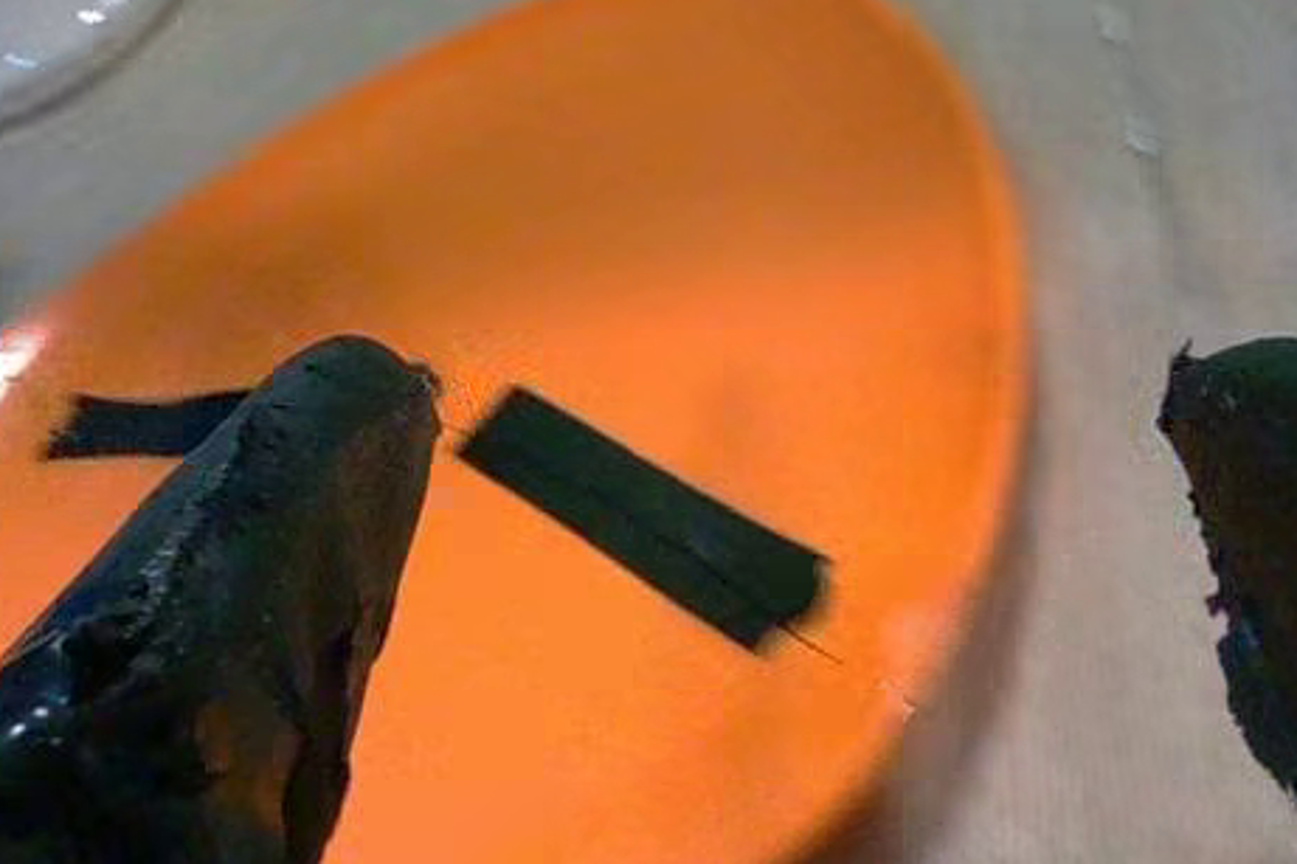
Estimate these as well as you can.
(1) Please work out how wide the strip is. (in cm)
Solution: 1.7 centimetres
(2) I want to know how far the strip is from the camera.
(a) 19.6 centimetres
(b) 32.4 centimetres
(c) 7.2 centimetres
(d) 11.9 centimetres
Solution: a
